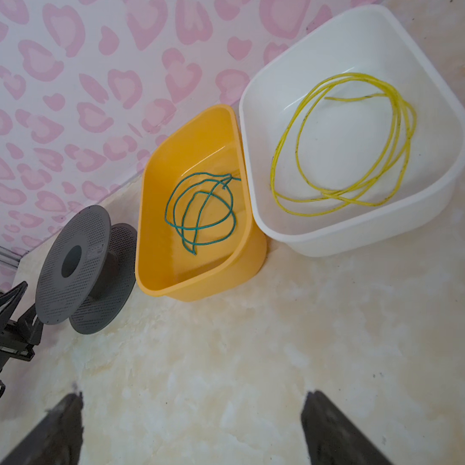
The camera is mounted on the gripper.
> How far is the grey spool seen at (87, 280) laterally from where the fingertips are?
Should be 149 millimetres to the left.
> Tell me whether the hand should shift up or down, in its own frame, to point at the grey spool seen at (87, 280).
Shift down.
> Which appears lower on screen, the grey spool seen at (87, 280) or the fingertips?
In the shot, the fingertips appear lower than the grey spool seen at (87, 280).
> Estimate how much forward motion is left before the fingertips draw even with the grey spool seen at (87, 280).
That'd be 294 millimetres.
